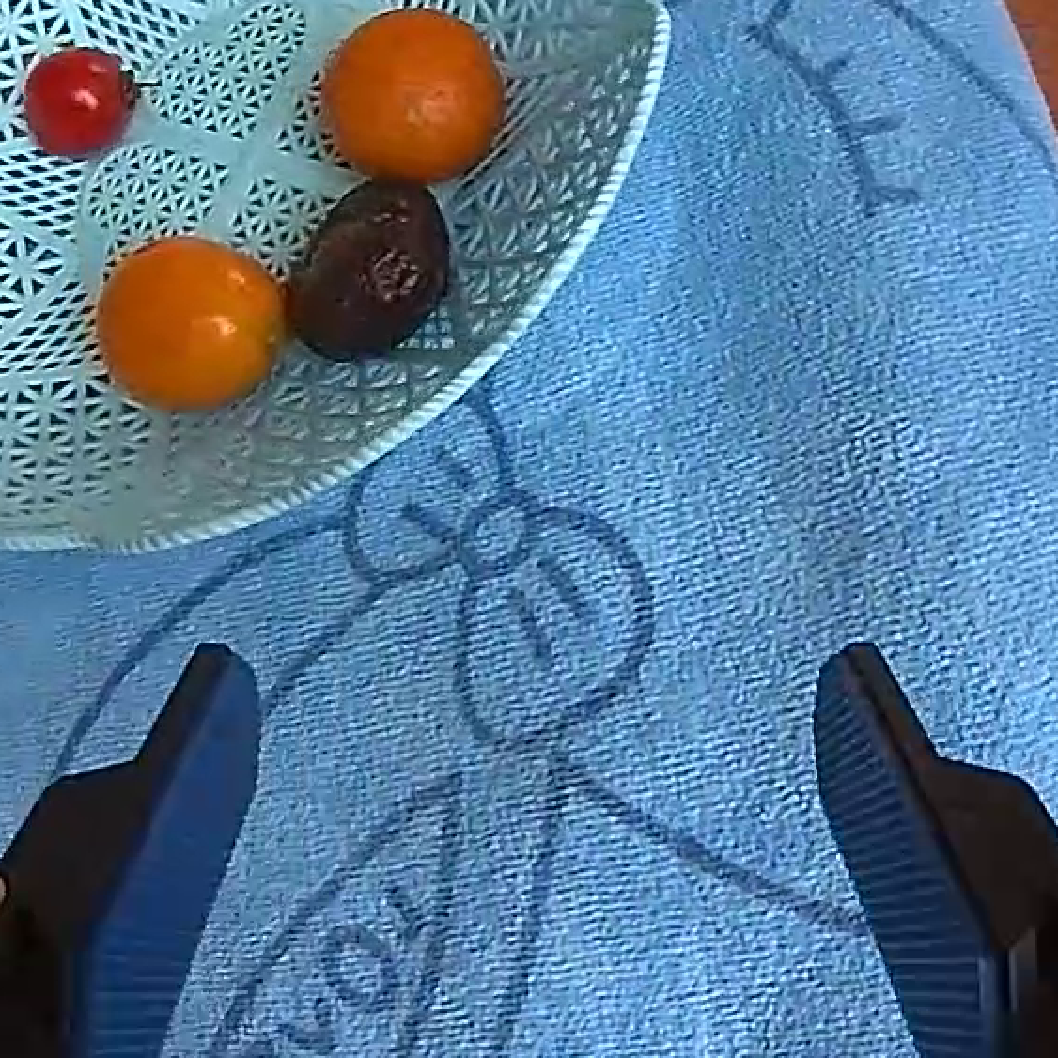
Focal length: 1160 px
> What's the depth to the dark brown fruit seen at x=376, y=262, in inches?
~9 in
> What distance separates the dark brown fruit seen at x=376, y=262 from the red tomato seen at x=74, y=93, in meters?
~0.11 m
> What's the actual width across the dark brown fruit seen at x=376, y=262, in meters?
~0.04 m
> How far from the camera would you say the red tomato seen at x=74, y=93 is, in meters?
~0.27 m
